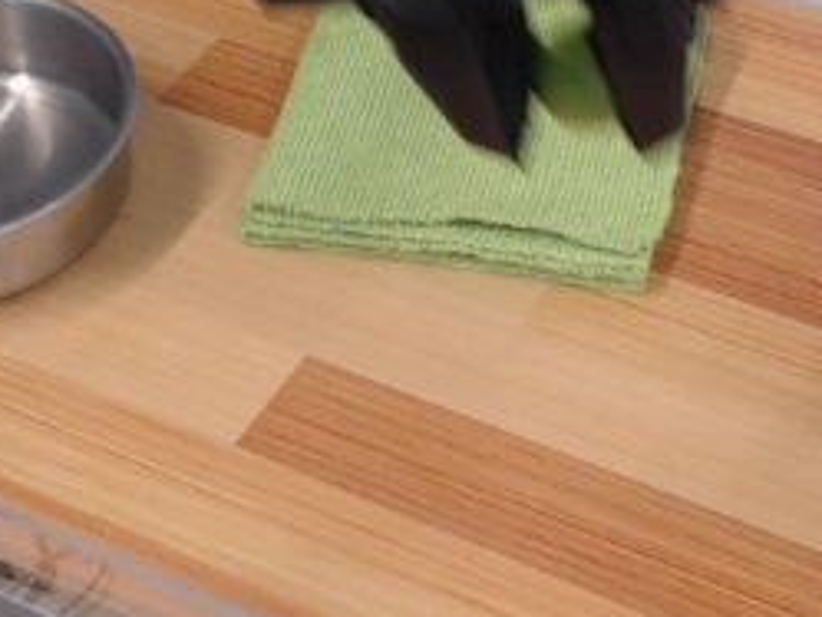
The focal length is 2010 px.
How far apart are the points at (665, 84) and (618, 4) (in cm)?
2.3
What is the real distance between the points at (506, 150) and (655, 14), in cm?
5.3
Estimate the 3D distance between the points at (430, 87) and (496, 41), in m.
0.015
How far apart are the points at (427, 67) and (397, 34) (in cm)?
1.0
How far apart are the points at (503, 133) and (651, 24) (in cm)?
4.6
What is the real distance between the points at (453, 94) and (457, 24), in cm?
2.1
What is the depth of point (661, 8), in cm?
31.6
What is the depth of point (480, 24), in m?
0.339
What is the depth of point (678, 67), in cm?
33.0
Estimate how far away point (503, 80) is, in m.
0.353
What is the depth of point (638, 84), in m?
0.336
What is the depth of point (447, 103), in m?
0.348
